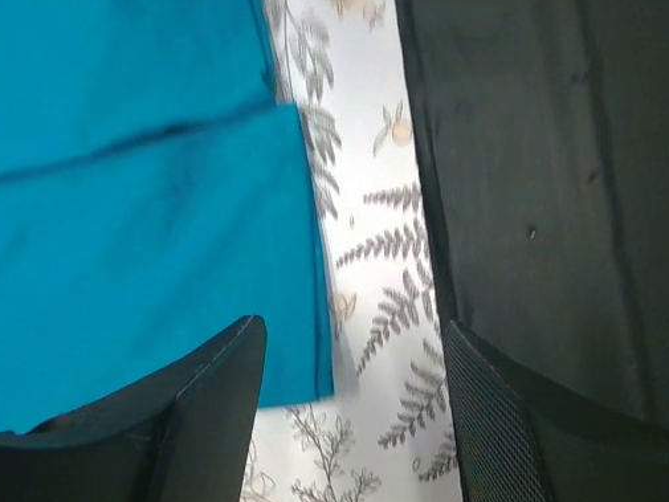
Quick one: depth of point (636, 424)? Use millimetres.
72 millimetres

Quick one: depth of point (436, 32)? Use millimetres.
207 millimetres

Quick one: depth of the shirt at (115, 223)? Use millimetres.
224 millimetres

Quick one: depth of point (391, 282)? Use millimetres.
202 millimetres

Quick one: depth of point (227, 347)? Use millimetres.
115 millimetres

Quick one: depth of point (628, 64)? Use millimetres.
191 millimetres

